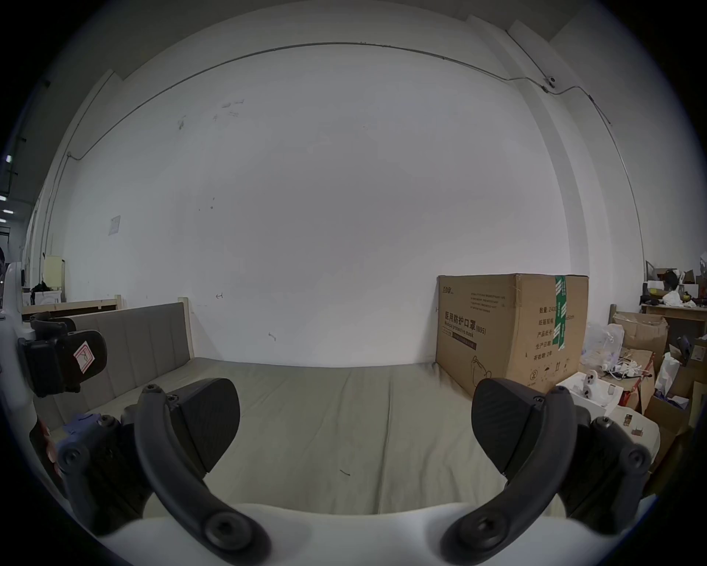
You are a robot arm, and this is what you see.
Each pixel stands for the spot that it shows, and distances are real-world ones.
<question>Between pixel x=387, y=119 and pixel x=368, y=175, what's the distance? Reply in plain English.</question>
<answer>Close to 0.468m.</answer>
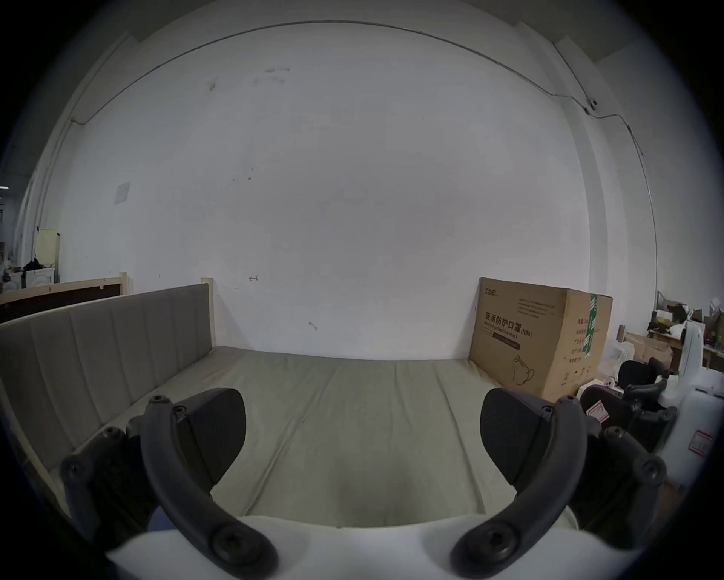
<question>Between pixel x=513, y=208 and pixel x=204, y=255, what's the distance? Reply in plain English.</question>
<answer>Close to 1.896m.</answer>
